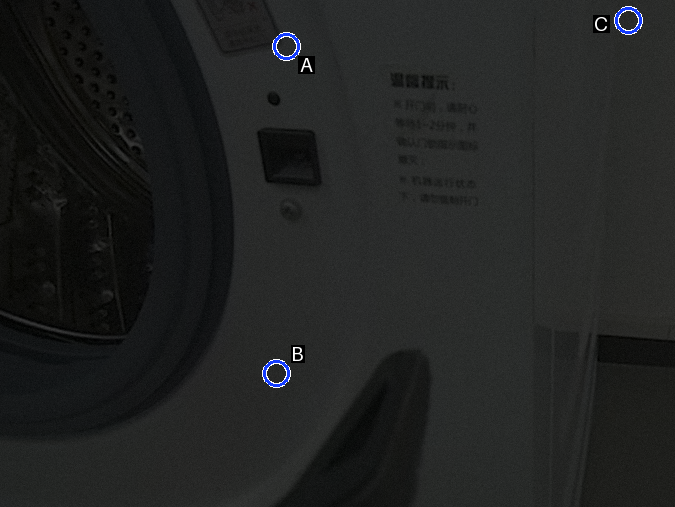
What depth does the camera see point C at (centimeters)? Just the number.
75.5
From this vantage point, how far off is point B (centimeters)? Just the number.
37.6
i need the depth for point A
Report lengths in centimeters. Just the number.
29.9
